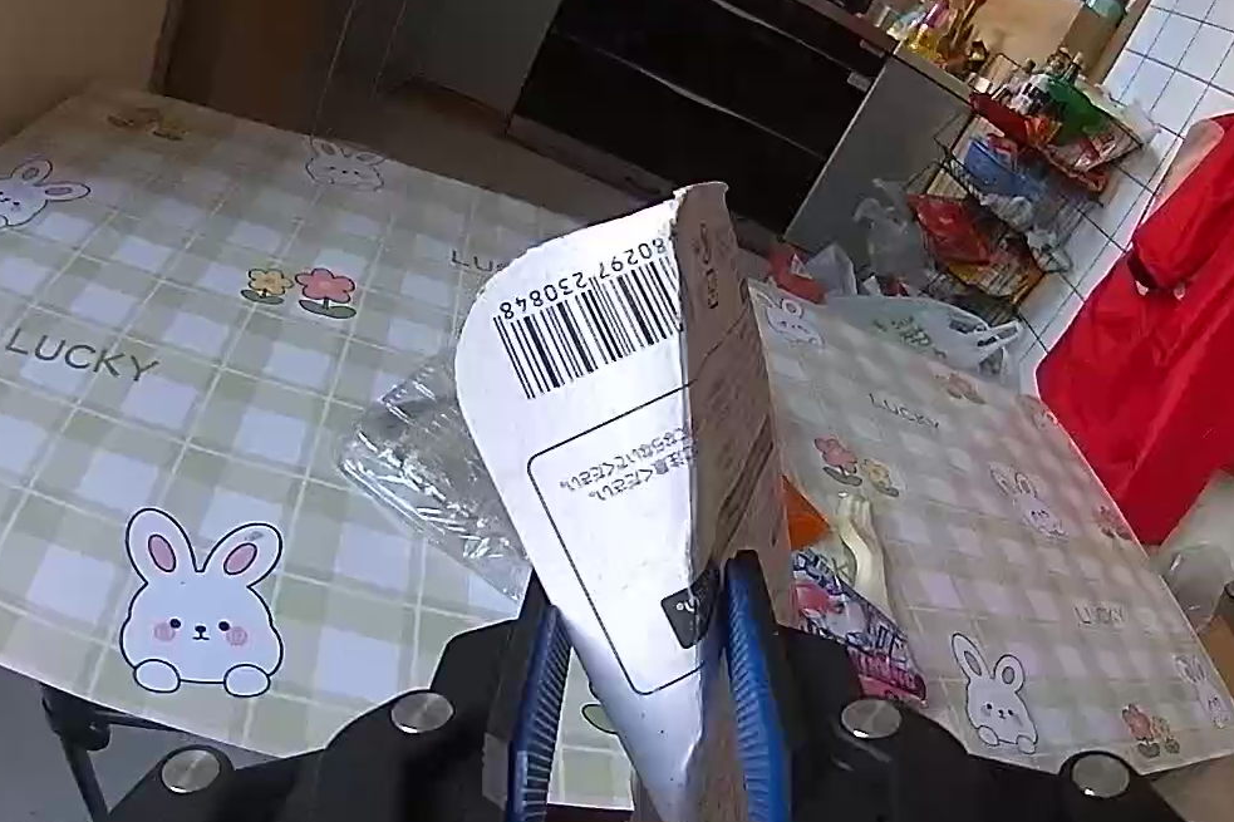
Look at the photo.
**Question:** A rope from the camera is just long enough to reach the red apron. Would it reach the barcode too?
**Answer:** yes

**Question:** For the barcode and the red apron to be equally far from the camera by moving only the red apron, should the red apron go toward the camera or away from the camera?
**Answer:** toward the camera

**Question:** If this photo were rotated 90 degrees counterclockwise, would the red apron be below or above the barcode?
**Answer:** above

**Question:** Suppose the red apron gets packed so it sits right over the barcode. In the photo, does the red apron move left or right?
**Answer:** left

